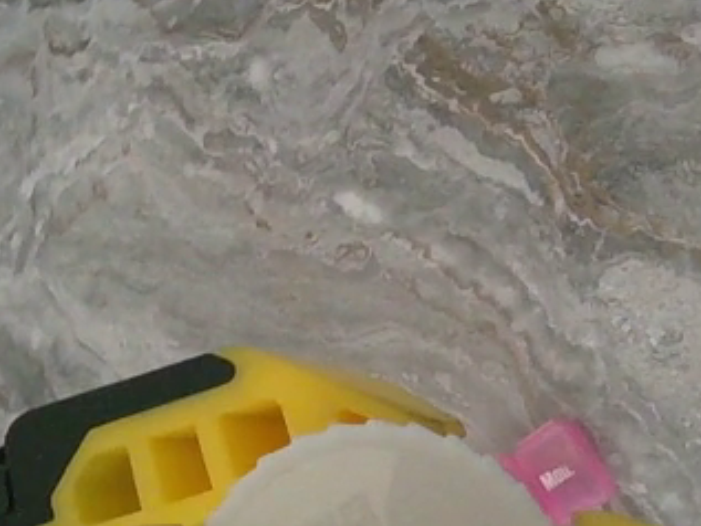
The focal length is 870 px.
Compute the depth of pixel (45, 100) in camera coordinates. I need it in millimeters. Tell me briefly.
That's 611 millimeters.
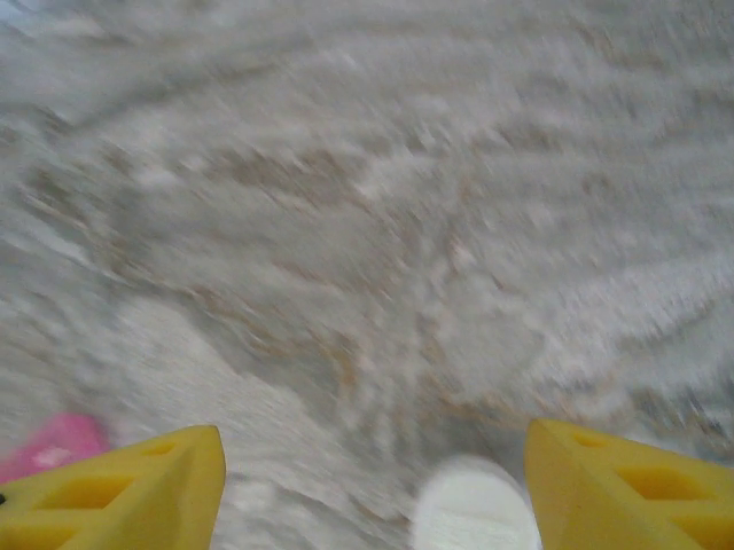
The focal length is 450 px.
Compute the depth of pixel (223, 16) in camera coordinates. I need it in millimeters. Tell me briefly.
That's 367 millimeters.
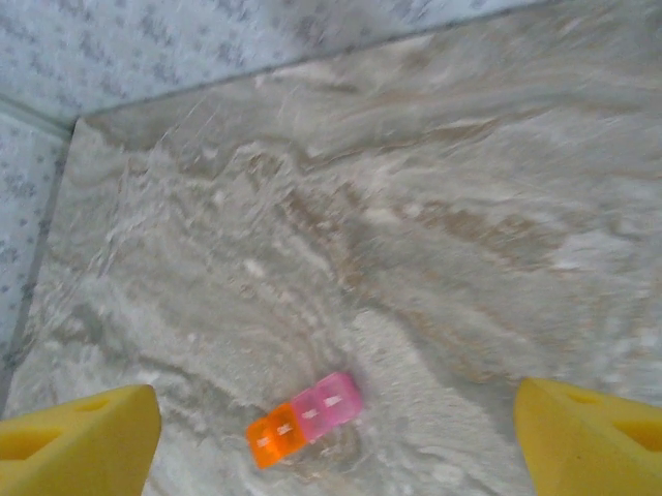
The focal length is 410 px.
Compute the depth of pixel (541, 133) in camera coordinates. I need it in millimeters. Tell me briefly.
That's 345 millimeters.
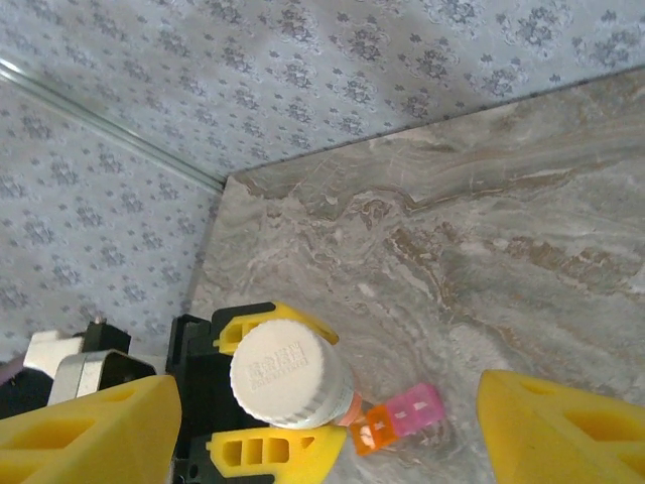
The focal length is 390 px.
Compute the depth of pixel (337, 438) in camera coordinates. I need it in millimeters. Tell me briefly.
That's 184 millimeters.
